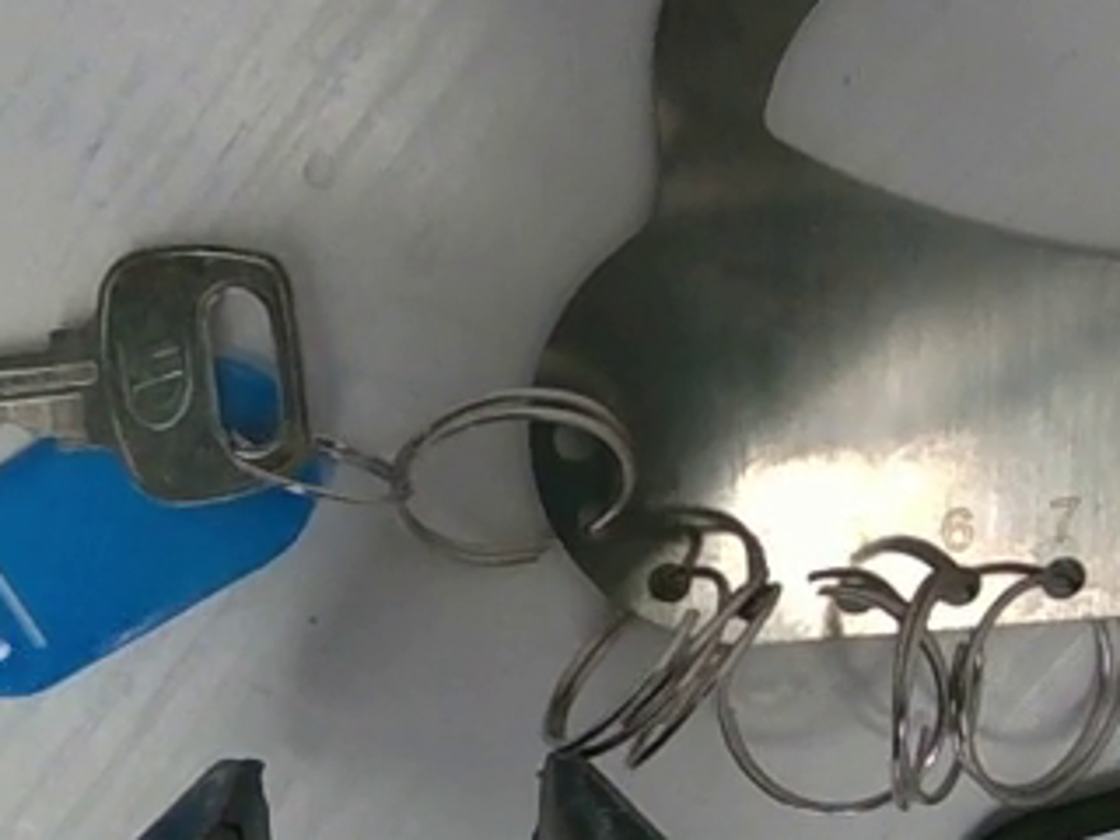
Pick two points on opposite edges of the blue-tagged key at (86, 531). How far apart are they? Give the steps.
Physical size ≈ 2.2 cm
Endpoints: (36, 444), (146, 635)
Apparent size = sqrt((146 - 36)^2 + (635 - 444)^2) = 220 px
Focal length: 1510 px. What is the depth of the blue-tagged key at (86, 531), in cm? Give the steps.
Depth = focal length * physical size / apparent size = 1510 * 2.2 / 220 = 15.1 cm
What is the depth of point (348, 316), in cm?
14.6
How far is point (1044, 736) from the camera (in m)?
0.153
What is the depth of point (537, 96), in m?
0.137
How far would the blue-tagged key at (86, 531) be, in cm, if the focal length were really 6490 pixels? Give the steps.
Depth = focal length * physical size / apparent size = 6490 * 2.2 / 220 = 64.9 cm
